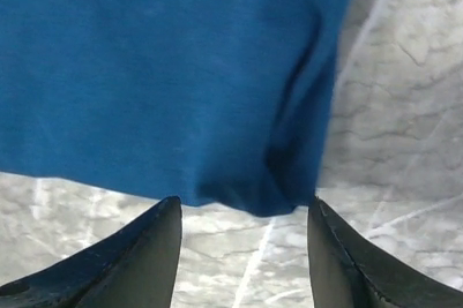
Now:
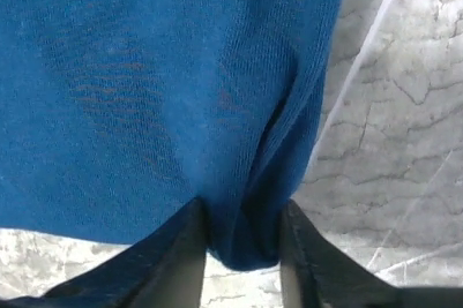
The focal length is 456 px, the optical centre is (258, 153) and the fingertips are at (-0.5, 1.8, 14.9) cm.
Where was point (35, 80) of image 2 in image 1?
[83, 37]
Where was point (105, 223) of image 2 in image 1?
[135, 174]
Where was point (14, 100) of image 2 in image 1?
[63, 56]
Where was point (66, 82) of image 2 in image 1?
[110, 40]
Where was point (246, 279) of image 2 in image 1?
[259, 233]
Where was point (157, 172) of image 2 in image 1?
[186, 125]
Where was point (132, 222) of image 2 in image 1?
[160, 173]
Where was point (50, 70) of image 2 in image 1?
[97, 29]
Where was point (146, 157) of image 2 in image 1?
[176, 113]
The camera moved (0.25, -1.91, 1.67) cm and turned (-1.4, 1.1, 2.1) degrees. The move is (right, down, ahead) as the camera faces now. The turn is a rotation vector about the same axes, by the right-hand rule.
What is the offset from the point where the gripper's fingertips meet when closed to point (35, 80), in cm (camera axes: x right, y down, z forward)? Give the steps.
In image 1: (83, 37)
Lens distortion: small
With the camera's turn undone = (83, 37) rotated by (1.4, -1.1, -2.1) degrees = (67, 31)
Disparity in y = 31 - 80 = -49 px
Pixels from centre = 31 - 153 = -122 px
Depth = (focal length * move down - pixels from centre * move ahead) / disparity = (456 * (-1.91) - (-122) * 1.67) / (-49) = (-870.96 - (-203.74)) / (-49) = -667.22 / (-49) = 13.6 cm
Right of the camera = (x - centre x) * depth / focal length = (35 - 258) * 13.6 / 456 = -6.7 cm
Down from the camera = (y - centre y) * depth / focal length = (80 - 153) * 13.6 / 456 = -2.2 cm
Offset = (right, down, depth) - fingertips = (-6.7, -2.2, 13.6) - (-0.5, 1.8, 14.9) = (-6.2, -4.0, -1.3) cm
Would closing now pinch that exact spot? no
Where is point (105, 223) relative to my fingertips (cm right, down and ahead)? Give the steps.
In image 1: (135, 174)
Lens distortion: small
With the camera's turn undone = (135, 174) rotated by (1.4, -1.1, -2.1) degrees = (126, 168)
Disparity in y = 168 - 223 = -55 px
Pixels from centre = 168 - 153 = 15 px
Depth = (focal length * move down - pixels from centre * move ahead) / disparity = (456 * (-1.91) - 15 * 1.67) / (-55) = (-870.96 - 25.05) / (-55) = -896.01 / (-55) = 16.3 cm
Right of the camera = (x - centre x) * depth / focal length = (105 - 258) * 16.3 / 456 = -5.5 cm
Down from the camera = (y - centre y) * depth / focal length = (223 - 153) * 16.3 / 456 = 2.5 cm
Offset = (right, down, depth) - fingertips = (-5.5, 2.5, 16.3) - (-0.5, 1.8, 14.9) = (-5.0, 0.7, 1.4) cm
Would closing now pinch that exact spot? maybe
